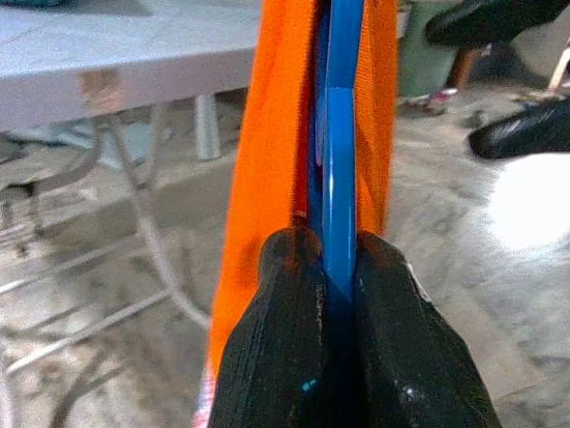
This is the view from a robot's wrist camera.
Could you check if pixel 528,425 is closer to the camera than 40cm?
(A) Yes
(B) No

B

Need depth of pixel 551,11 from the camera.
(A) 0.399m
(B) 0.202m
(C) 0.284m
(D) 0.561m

B

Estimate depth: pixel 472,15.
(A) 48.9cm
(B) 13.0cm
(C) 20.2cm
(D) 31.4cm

C

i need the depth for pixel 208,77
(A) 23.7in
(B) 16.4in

B

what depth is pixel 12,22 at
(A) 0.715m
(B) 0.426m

B

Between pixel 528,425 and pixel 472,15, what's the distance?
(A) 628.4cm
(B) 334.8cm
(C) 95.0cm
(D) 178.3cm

C

